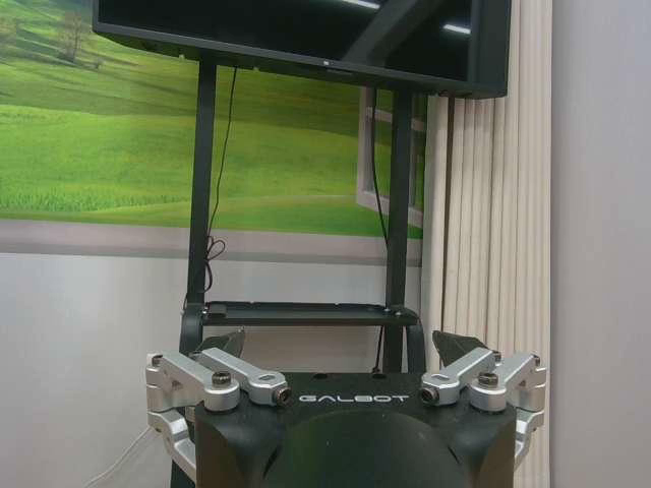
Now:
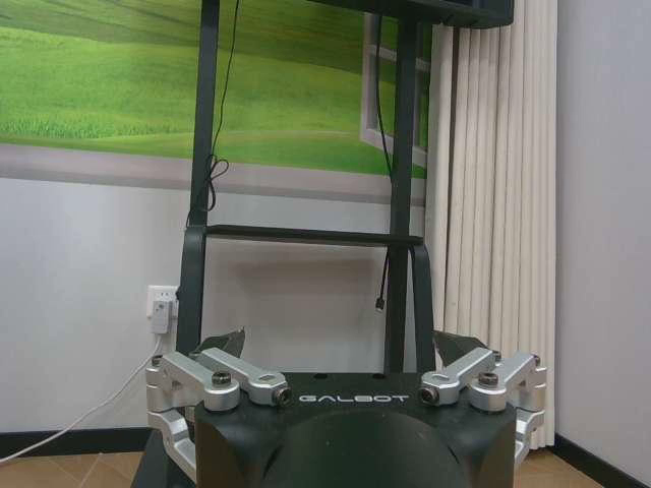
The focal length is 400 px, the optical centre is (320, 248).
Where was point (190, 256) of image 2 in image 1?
[189, 341]
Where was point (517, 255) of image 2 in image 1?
[511, 319]
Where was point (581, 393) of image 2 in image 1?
[575, 457]
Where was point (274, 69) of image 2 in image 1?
[270, 135]
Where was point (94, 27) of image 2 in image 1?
[92, 101]
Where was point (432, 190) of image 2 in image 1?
[428, 255]
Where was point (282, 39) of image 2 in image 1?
[278, 105]
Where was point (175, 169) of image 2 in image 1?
[174, 238]
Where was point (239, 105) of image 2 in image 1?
[236, 172]
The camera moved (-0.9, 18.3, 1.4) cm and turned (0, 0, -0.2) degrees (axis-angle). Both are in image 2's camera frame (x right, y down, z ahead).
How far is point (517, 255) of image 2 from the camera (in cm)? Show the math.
In image 1: (511, 319)
Lens distortion: small
With the camera's turn undone = (511, 319) rotated by (0, 0, 0.2) degrees = (511, 320)
Shift in y = 320 - 255 = 65 px
Pixels from centre = 320 - 248 = 72 px
Depth = (focal length * move down - pixels from centre * move ahead) / shift = (400 * 18.3 - 72 * 1.4) / 65 = (7320 - 100.8) / 65 = 7219.2 / 65 = 111.1 cm
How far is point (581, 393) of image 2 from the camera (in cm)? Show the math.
In image 1: (575, 457)
Lens distortion: small
With the camera's turn undone = (575, 457) rotated by (0, 0, 0.2) degrees = (574, 458)
Shift in y = 458 - 393 = 65 px
Pixels from centre = 458 - 248 = 210 px
Depth = (focal length * move down - pixels from centre * move ahead) / shift = (400 * 18.3 - 210 * 1.4) / 65 = (7320 - 294) / 65 = 7026 / 65 = 108.1 cm
